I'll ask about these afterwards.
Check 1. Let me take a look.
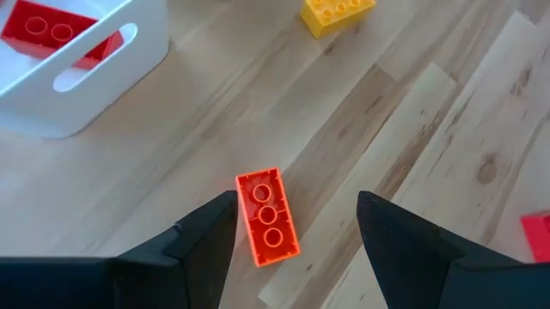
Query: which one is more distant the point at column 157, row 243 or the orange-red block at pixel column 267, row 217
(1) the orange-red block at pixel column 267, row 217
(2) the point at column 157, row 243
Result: 1
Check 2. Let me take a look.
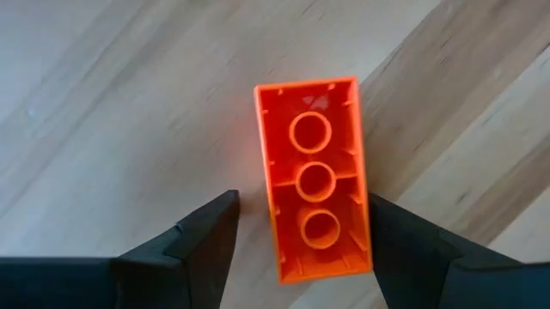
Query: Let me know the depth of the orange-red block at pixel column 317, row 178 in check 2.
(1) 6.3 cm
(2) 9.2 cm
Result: 2
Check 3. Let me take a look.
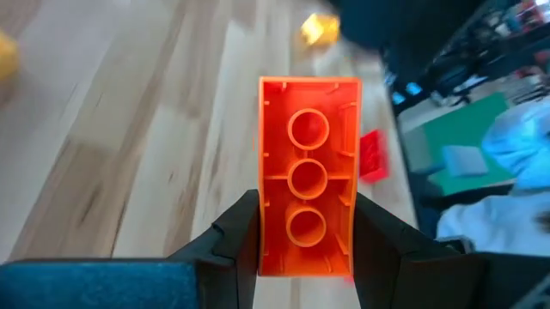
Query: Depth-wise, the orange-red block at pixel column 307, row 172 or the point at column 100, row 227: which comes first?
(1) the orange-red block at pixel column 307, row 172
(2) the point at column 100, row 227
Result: 1
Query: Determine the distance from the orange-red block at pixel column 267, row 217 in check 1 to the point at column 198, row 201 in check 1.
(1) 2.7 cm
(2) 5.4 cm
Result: 2
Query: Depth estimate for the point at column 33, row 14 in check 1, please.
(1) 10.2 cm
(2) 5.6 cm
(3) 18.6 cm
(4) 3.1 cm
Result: 3
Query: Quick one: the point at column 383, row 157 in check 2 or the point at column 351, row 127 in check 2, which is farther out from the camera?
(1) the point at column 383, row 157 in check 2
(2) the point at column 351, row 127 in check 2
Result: 1
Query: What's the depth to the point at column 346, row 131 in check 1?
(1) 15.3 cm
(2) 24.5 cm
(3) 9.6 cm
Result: 2
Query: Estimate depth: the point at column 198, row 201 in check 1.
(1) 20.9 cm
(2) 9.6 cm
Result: 1
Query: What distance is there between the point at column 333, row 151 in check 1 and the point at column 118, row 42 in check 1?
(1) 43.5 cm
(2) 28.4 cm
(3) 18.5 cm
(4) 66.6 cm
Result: 3
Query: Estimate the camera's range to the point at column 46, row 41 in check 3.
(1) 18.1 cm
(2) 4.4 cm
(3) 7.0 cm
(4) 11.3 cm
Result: 1
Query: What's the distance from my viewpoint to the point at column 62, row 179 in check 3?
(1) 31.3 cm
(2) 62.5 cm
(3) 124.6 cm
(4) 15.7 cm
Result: 4
